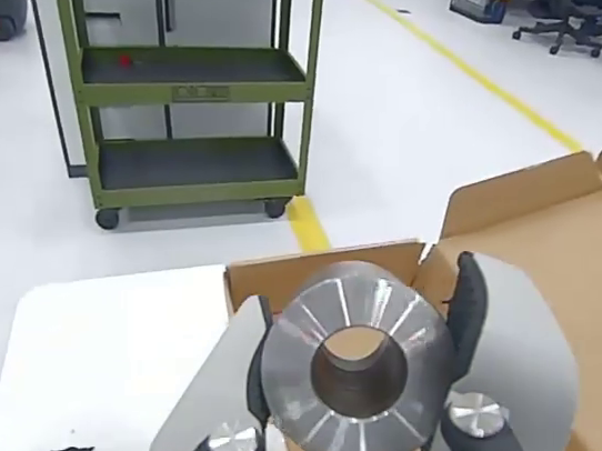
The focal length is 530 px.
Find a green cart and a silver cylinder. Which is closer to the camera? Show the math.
Green cart: at (128, 173), depth ≈ 157.4 cm
Silver cylinder: at (380, 418), depth ≈ 10.8 cm
Comparison: 10.8 < 157.4
Answer: silver cylinder
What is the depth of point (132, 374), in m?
0.483
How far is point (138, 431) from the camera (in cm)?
44.1
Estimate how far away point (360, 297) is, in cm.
10.9
